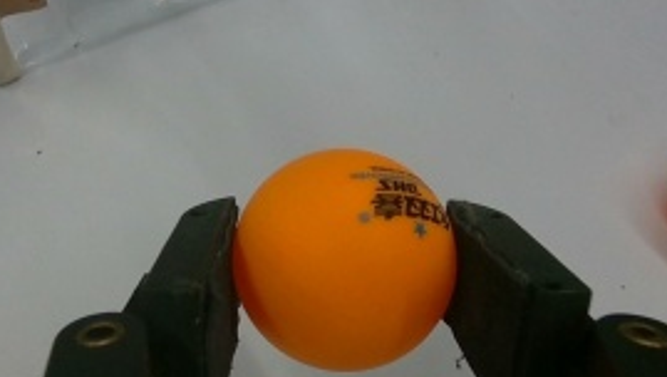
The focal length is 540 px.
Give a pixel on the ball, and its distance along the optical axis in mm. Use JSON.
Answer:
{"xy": [343, 259], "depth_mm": 75}

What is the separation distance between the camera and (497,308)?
0.254 feet

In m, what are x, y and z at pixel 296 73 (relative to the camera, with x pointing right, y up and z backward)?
(-0.016, 0.048, -0.226)

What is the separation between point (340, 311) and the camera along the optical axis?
0.249 feet

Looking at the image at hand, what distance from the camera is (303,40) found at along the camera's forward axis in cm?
23.6

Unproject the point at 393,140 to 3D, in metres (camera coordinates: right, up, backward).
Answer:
(0.023, 0.019, -0.216)

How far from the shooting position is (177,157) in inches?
7.81

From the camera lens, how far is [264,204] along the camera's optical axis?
83mm

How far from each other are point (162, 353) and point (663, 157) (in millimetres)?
227

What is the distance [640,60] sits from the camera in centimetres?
25.7

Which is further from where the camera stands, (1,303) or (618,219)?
(618,219)

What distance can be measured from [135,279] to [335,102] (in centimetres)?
10.4

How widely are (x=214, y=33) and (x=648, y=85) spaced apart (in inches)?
7.58

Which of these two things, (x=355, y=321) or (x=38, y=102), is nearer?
(x=355, y=321)

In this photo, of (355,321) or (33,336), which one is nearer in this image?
(355,321)

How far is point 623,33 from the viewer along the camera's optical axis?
0.870 feet

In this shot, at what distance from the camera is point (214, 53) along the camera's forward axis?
8.91 inches

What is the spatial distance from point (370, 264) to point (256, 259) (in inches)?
0.70
